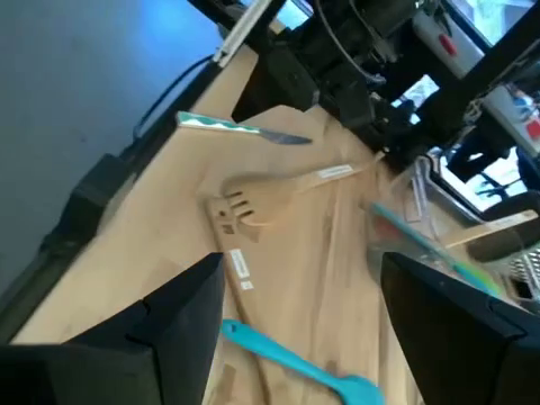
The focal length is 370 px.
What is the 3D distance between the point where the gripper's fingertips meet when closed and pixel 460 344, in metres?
0.048

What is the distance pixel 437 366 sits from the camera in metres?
0.077

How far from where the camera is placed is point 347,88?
13.80 inches

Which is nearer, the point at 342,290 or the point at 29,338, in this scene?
the point at 29,338

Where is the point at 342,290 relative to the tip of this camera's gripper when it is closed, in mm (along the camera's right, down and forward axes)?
(73, 84, 315)

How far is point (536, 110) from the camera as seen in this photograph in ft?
6.781

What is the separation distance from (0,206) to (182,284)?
1202 millimetres

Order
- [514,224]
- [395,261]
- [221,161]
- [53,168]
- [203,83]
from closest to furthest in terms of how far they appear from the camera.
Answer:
[395,261]
[221,161]
[203,83]
[514,224]
[53,168]

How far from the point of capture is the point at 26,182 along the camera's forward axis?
1108mm

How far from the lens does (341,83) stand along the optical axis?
348 millimetres

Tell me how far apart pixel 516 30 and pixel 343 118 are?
0.328 meters

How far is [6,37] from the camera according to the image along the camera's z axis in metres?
1.334

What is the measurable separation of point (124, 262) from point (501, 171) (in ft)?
12.664

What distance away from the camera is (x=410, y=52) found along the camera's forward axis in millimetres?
868

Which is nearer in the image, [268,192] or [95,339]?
[95,339]

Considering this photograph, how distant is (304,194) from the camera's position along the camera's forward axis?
0.479 m

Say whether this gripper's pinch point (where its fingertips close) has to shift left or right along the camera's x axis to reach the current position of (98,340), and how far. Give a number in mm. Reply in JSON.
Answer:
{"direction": "left", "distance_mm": 39}

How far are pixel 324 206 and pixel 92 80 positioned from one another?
1352 mm

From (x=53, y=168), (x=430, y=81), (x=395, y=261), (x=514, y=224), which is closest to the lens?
(x=395, y=261)

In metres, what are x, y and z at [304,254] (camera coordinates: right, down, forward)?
(0.039, 0.059, 0.417)

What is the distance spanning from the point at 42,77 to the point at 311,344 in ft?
4.741

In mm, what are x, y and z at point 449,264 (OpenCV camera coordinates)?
(239, 83, 482)

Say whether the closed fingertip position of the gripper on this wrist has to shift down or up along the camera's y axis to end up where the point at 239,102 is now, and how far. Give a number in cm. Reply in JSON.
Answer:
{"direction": "up", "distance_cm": 11.4}

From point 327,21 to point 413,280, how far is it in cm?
29.3

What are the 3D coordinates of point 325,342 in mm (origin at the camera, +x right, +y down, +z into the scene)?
(56, 141, 366)

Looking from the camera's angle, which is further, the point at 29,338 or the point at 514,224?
the point at 514,224

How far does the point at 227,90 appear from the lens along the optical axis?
500 millimetres
